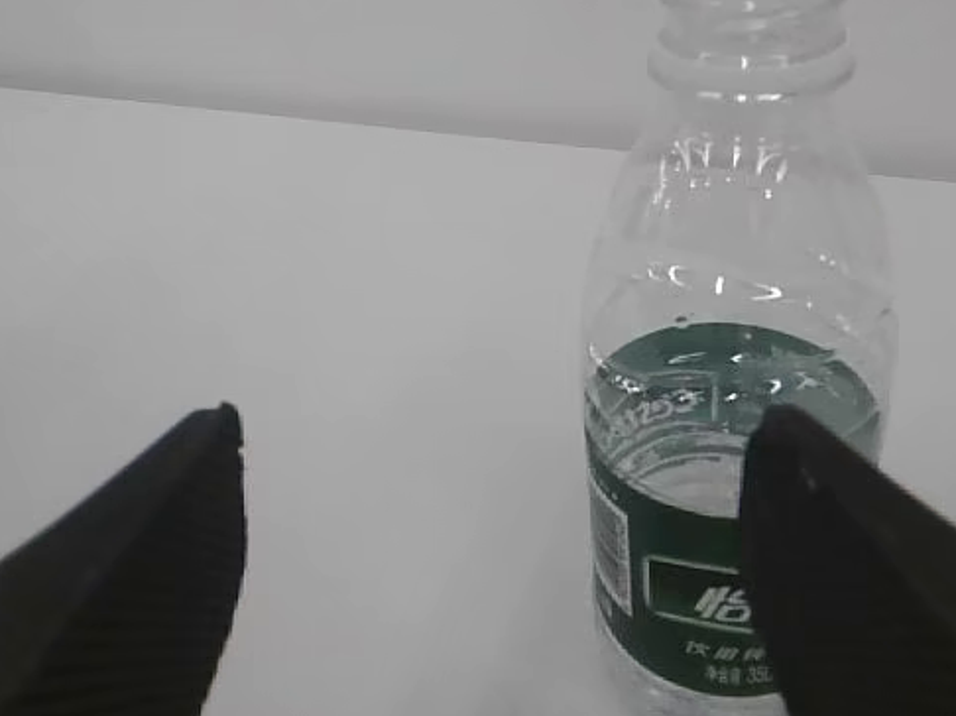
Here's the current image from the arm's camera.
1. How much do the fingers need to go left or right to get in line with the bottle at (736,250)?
4.3 in right
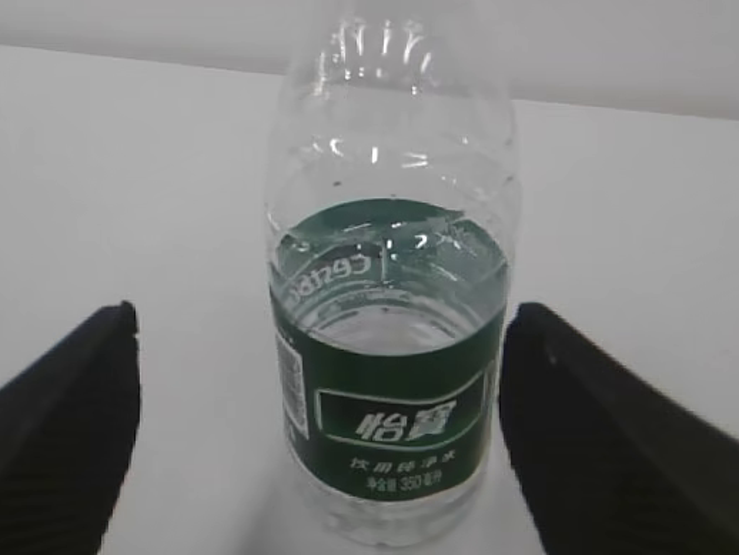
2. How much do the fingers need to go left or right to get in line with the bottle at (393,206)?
0.7 in right
